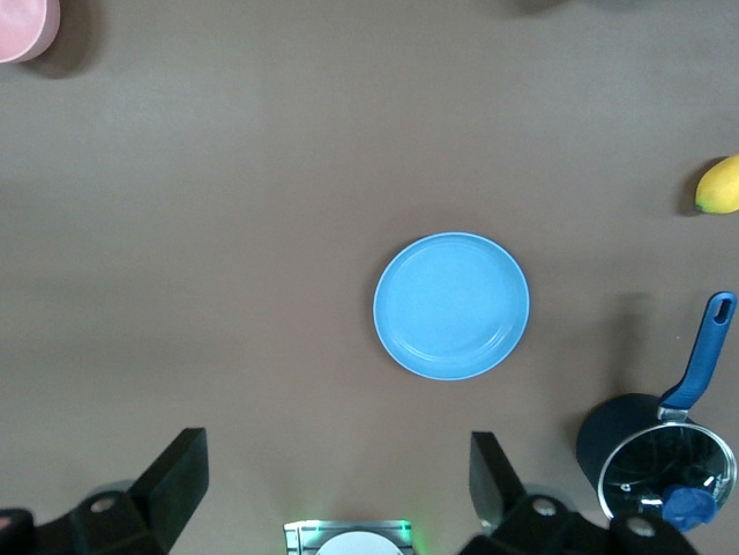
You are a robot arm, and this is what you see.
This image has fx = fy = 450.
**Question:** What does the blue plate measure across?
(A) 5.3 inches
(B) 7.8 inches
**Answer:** B

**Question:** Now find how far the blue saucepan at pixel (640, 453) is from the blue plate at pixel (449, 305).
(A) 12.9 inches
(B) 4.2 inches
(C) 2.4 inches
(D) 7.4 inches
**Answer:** A

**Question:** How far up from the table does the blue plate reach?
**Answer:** 0.6 inches

